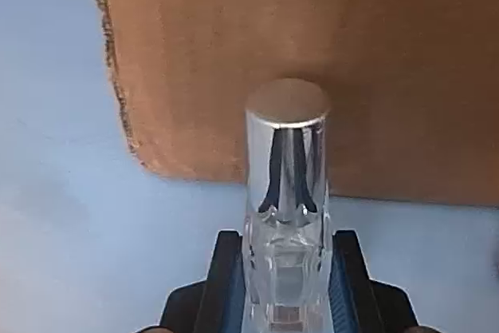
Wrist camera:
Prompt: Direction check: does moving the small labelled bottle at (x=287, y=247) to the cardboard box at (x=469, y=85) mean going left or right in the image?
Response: Right.

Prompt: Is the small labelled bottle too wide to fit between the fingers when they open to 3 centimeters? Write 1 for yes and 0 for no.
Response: 0

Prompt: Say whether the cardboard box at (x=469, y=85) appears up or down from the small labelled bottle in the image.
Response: Up.

